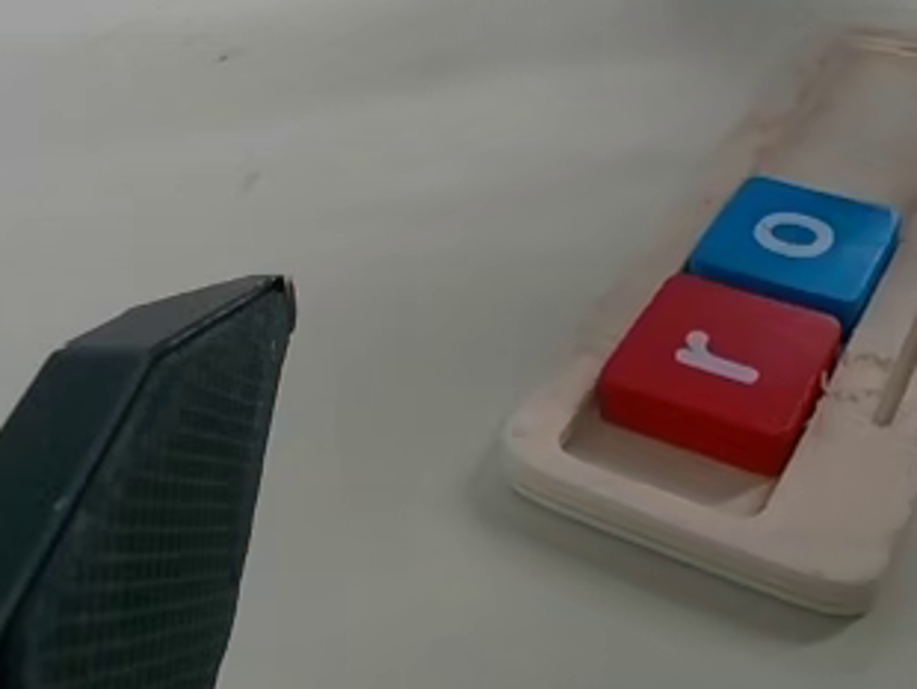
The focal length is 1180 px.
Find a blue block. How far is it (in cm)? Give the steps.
Position in the image: (788, 243)
Edges: (720, 216), (879, 273)
Apparent size = √((879 − 720)² + (273 − 216)²) = 169 px
Actual size ≈ 3.2 cm
Depth = focal length × actual size / apparent size = 1180 × 3.2 / 169 = 22.3 cm
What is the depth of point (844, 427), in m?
0.19
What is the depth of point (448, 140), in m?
0.28
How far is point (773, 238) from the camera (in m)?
0.23
